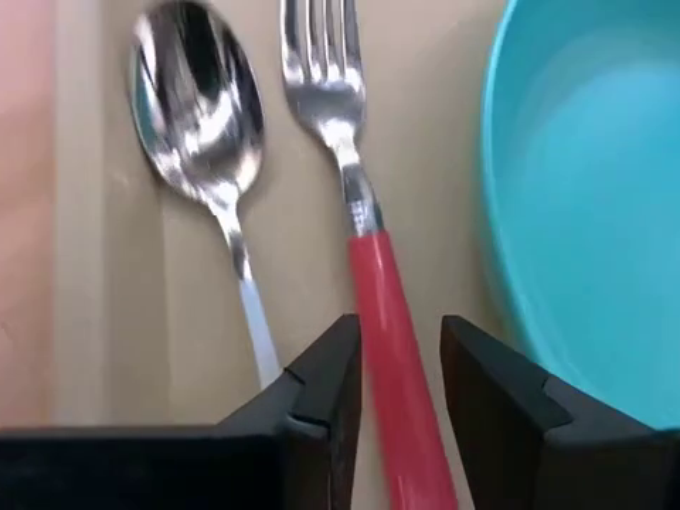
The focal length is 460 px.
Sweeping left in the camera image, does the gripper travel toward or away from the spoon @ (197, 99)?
toward

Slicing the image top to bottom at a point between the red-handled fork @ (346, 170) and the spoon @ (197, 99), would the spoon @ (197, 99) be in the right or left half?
left

